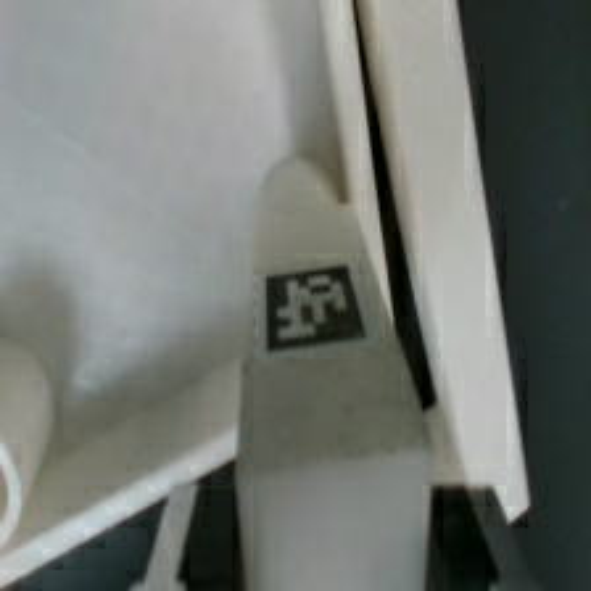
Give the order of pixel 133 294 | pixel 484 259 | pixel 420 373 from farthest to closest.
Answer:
pixel 420 373 > pixel 133 294 > pixel 484 259

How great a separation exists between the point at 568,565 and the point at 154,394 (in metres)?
0.201

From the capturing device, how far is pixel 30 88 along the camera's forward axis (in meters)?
0.130

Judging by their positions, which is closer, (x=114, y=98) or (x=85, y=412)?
(x=114, y=98)

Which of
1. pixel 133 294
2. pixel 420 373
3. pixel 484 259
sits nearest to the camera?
pixel 484 259

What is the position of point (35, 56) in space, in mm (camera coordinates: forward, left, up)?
(128, 81, 41)

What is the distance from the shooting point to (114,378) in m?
0.158

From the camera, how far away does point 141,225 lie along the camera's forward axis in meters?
0.144

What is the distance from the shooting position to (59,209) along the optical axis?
141mm

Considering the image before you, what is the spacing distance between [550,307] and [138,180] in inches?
6.26

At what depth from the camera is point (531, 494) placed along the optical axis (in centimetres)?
19.2

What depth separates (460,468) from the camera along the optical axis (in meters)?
0.152

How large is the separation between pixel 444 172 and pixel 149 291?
0.102 metres

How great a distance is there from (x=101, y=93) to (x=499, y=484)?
6.08 inches

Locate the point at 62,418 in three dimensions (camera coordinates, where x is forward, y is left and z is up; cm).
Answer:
(15.9, 9.0, -2.7)

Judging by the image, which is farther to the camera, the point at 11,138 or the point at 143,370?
the point at 143,370

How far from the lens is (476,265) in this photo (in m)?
0.127

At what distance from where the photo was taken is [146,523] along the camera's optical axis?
7.02 inches

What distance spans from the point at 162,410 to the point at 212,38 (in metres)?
0.081

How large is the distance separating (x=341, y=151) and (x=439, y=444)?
75 millimetres

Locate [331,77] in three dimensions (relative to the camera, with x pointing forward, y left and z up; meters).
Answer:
(0.137, -0.010, 0.039)

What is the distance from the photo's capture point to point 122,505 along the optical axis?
0.150 m

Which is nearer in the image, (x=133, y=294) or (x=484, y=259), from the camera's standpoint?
(x=484, y=259)
